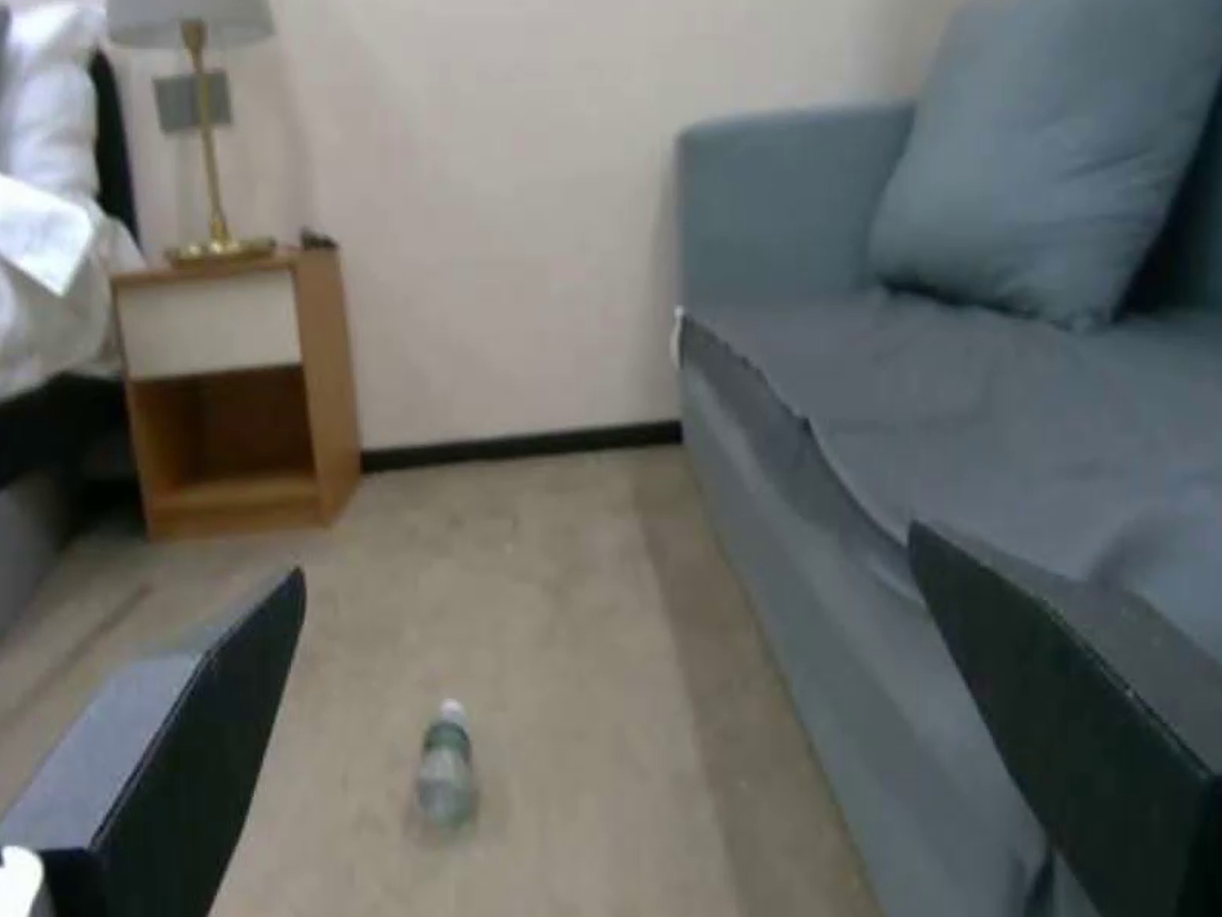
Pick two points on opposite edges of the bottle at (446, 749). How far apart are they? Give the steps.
Physical size ≈ 14.3 cm
Opposite edges: (446, 702), (446, 828)
Size in the image = 828 - 702 = 126 px
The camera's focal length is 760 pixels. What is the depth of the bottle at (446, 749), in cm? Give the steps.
Depth = focal length × physical size / size in the image = 760 × 14.3 / 126 = 86.3 cm
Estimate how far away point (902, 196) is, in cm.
144.8
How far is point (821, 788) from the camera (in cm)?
80.3
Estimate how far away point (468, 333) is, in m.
1.872
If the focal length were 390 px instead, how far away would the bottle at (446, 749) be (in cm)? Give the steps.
Depth = focal length × physical size / size in the image = 390 × 14.3 / 126 = 44.3 cm
